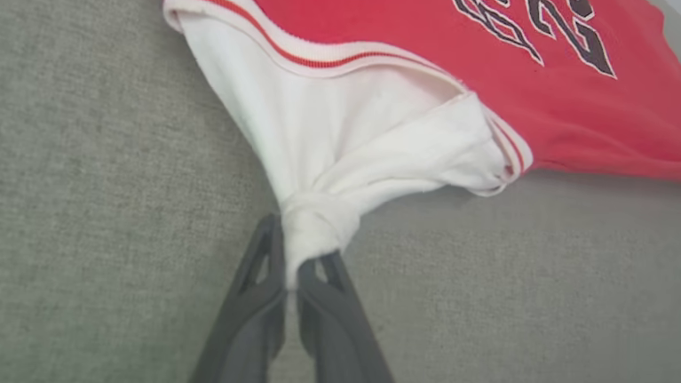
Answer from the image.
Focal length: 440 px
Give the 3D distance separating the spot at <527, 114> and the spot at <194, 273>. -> About 0.177m.
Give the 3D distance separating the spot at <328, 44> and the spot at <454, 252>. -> About 0.100m.
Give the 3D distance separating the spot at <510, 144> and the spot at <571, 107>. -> About 0.099m.
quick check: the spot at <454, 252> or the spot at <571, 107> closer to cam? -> Pretty sure it's the spot at <454, 252>.
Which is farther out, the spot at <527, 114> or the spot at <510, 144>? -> The spot at <527, 114> is further.
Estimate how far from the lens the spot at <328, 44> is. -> 0.165m.
